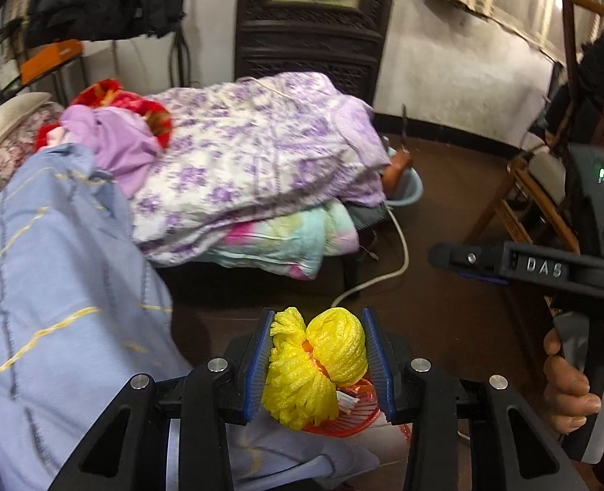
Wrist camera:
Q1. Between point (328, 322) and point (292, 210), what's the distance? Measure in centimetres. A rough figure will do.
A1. 35 centimetres.

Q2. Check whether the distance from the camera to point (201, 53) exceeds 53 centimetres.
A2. Yes.

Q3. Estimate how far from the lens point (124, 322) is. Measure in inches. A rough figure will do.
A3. 8 inches.

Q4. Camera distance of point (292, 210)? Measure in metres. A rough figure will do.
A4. 0.45 metres.

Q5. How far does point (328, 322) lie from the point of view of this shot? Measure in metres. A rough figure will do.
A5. 0.11 metres.

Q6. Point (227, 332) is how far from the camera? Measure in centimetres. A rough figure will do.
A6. 63 centimetres.

